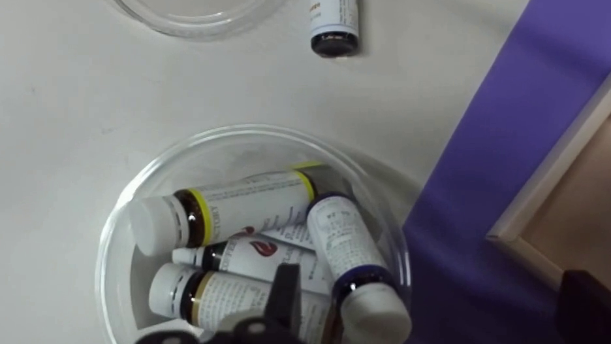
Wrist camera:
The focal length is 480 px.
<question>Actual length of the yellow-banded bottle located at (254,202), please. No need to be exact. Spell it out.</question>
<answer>Eight centimetres</answer>
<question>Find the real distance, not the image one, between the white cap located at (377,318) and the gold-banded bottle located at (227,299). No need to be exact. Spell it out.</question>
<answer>Six centimetres</answer>
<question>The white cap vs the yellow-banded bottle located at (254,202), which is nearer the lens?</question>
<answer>The white cap</answer>
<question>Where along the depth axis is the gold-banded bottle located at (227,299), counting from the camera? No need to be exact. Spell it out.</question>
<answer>Nineteen centimetres</answer>
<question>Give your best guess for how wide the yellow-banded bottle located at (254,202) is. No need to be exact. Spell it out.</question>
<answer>Two centimetres</answer>
